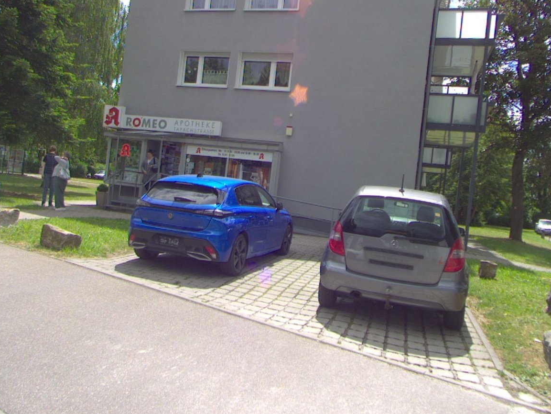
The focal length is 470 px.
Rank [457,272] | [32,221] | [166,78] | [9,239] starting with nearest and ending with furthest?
[457,272] < [9,239] < [32,221] < [166,78]

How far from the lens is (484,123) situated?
15191mm

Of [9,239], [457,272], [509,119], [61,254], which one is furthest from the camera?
[509,119]

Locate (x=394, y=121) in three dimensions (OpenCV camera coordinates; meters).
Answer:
(3.91, -2.69, 15.52)

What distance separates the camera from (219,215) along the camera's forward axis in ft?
22.5

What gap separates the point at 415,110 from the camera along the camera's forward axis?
15364mm

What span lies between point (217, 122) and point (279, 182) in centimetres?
310

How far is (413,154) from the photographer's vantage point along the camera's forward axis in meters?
15.4

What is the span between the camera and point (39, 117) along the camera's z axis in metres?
17.3

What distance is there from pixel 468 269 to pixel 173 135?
41.7 ft

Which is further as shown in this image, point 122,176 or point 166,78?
point 166,78

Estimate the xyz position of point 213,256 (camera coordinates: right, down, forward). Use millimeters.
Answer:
(-895, 687, 6792)

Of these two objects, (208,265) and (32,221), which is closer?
(208,265)

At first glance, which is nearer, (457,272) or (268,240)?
(457,272)

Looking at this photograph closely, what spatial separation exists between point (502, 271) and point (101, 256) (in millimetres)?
8618

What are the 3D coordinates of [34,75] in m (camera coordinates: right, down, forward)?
(-9.17, -4.79, 17.55)

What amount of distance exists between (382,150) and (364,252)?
34.7 feet

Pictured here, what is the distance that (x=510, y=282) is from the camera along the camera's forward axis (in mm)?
9227

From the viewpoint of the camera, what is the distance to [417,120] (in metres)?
15.3

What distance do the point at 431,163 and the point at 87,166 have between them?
64.3 metres

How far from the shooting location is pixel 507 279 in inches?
378

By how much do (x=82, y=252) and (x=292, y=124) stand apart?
10142mm

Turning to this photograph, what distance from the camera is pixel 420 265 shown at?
5438 mm
